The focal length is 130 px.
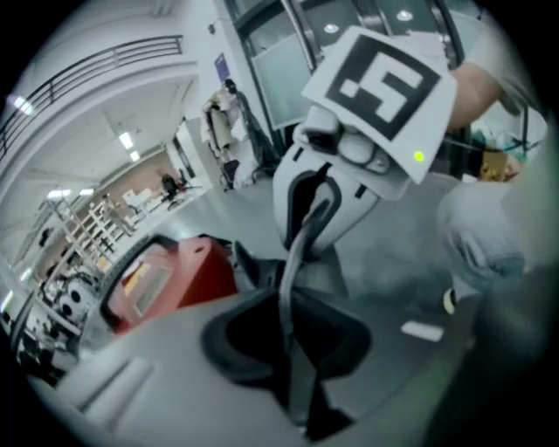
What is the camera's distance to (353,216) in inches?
4.22

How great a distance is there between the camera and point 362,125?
0.063m

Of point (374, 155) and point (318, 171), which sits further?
point (318, 171)

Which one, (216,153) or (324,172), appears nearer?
(324,172)

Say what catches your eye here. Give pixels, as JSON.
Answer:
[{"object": "thin grey strip", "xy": [300, 254]}]

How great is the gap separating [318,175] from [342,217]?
0.045 metres

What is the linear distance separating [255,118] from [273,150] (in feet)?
1.574

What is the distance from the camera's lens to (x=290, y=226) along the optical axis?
0.141 m

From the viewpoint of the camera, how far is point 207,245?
0.514 feet

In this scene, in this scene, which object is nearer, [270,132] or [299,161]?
[299,161]

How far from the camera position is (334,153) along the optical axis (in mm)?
98

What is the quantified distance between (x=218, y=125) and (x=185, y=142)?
3.626ft

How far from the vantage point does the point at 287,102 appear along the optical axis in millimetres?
1380

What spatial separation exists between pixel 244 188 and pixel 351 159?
1636 mm

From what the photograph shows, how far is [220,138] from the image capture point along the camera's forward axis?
1.577 meters

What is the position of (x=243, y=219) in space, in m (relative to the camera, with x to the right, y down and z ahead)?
(-0.293, -0.034, 1.006)

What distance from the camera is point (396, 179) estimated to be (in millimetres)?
81

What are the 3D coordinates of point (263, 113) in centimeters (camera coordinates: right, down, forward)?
(-24.1, -154.1, 150.0)
